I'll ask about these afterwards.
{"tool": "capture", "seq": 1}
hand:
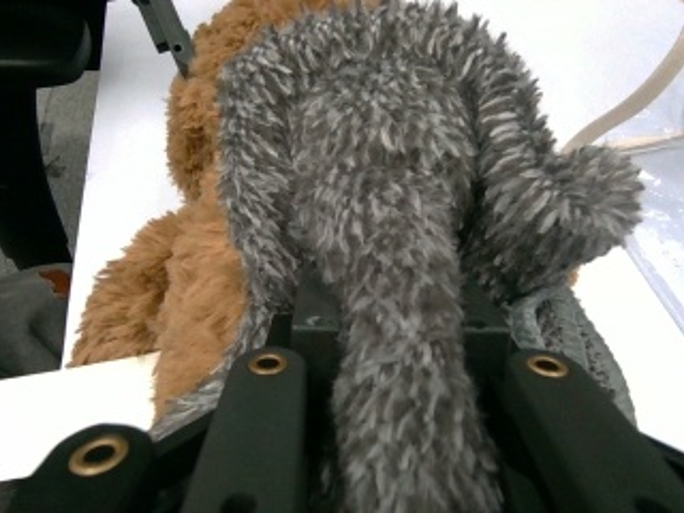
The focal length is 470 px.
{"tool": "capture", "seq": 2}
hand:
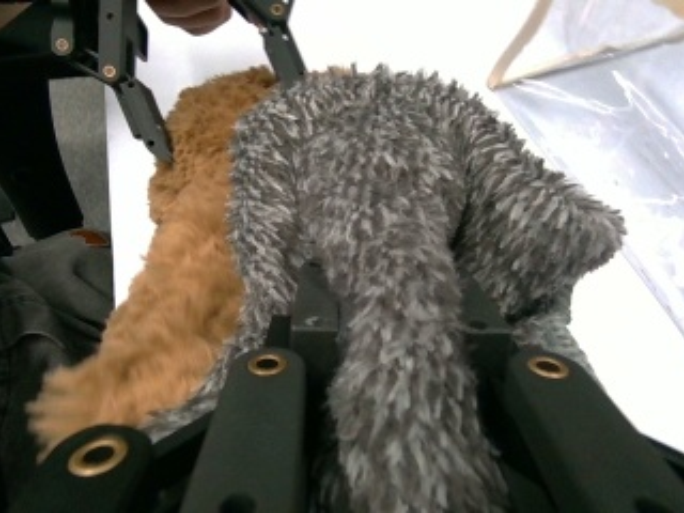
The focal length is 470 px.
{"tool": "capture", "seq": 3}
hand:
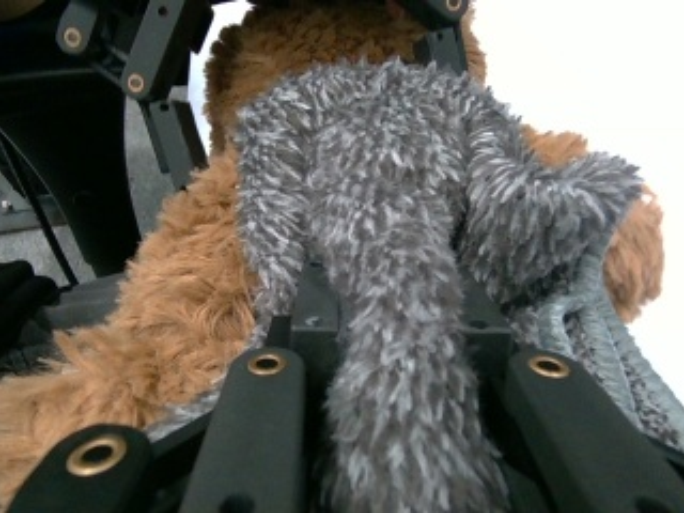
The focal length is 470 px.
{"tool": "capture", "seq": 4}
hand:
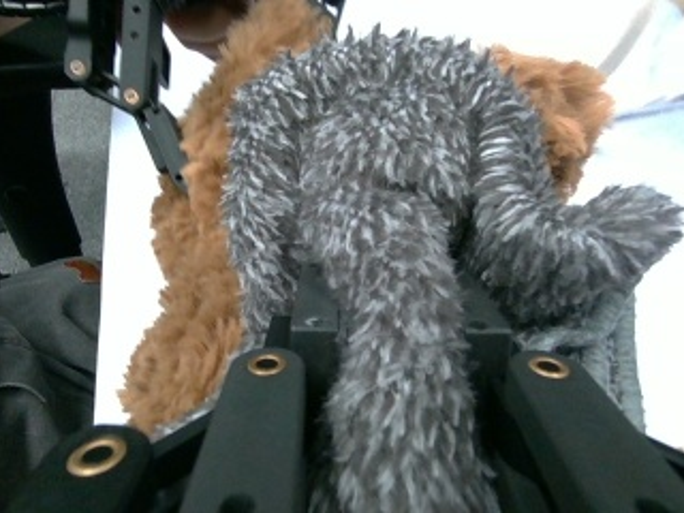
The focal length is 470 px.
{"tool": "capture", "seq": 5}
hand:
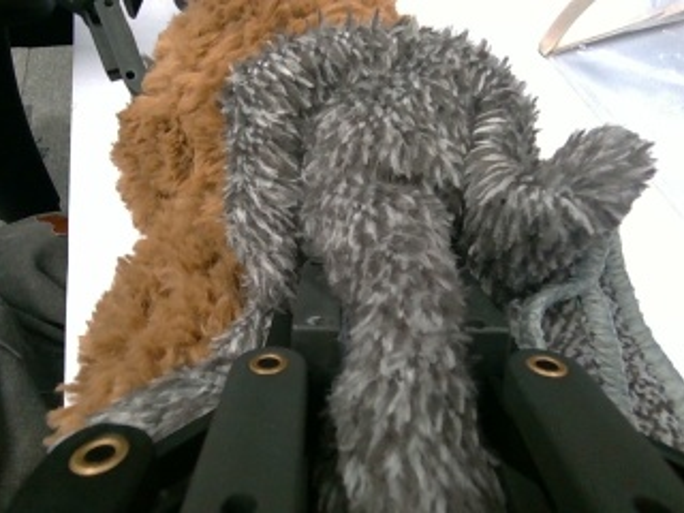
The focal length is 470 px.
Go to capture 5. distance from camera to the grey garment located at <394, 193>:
0.083 m.
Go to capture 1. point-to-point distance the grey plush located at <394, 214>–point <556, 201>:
0.032 m.
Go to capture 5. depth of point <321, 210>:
0.086 m.
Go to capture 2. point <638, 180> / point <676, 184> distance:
0.023 m.
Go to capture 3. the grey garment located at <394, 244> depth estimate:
0.079 m.
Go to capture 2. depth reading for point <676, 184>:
0.310 m.
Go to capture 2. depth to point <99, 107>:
1.479 m.
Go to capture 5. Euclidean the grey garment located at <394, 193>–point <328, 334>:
0.028 m.
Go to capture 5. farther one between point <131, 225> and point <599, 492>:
Point <131, 225>.
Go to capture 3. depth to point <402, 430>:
0.062 m.
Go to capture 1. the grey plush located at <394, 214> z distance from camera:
0.079 m.
